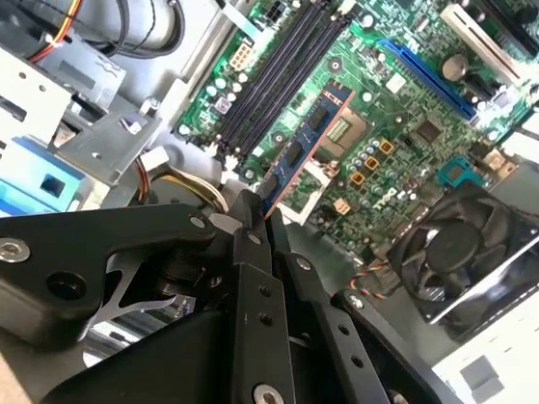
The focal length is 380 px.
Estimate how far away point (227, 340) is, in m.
0.076
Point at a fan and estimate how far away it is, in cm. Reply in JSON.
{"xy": [453, 257], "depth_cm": 27.7}
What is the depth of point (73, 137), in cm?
22.6
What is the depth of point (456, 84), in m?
0.319
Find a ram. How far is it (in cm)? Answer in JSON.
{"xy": [308, 143], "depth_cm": 14.0}
